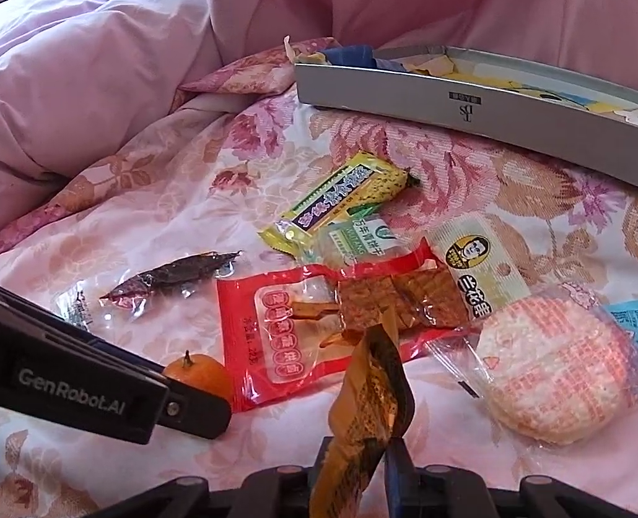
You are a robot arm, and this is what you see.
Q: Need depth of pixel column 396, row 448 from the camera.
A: Around 0.111 m
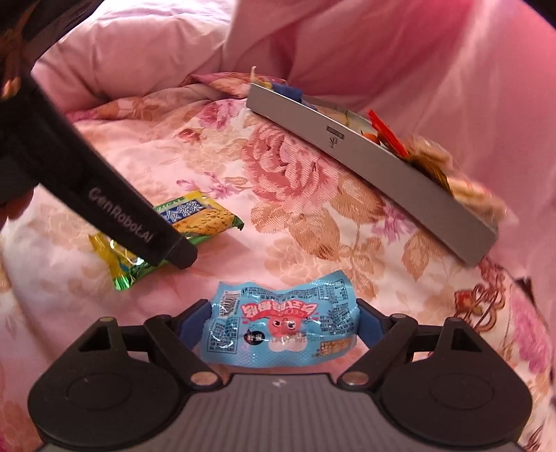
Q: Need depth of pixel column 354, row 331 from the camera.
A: Around 0.116 m
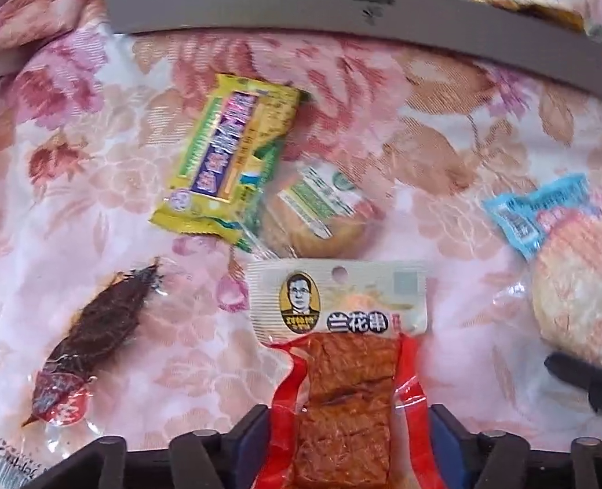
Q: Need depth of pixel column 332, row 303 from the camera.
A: Around 0.183 m
